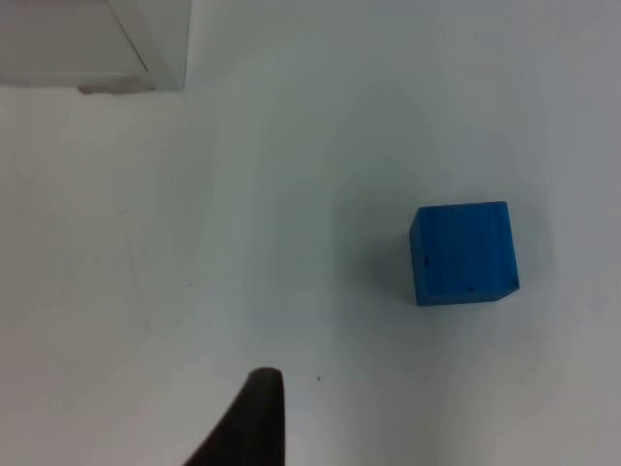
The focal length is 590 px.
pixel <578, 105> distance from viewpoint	39 centimetres.
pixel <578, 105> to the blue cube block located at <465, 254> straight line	15 centimetres.
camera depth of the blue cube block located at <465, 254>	32 centimetres.
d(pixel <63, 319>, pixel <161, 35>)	19 centimetres.
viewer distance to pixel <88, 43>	35 centimetres.
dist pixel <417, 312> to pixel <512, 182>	10 centimetres.
